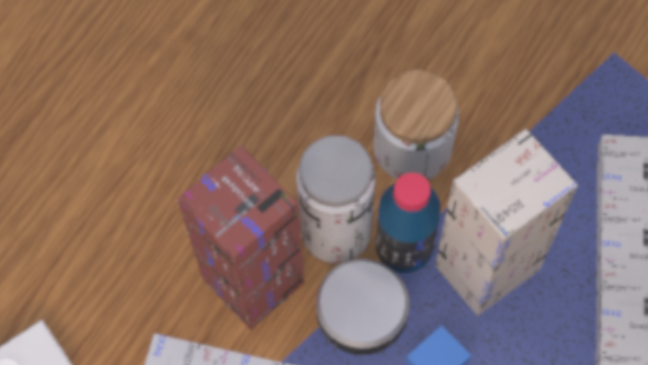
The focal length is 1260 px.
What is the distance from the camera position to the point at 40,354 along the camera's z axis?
1142 millimetres

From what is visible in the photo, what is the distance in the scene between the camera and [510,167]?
101.7 cm

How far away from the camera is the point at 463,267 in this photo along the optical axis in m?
1.127

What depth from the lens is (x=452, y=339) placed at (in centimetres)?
114.7

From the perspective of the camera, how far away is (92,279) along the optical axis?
47.30 inches

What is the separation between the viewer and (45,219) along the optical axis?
4.024ft

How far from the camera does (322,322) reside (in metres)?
1.146

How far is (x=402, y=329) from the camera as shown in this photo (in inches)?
45.40
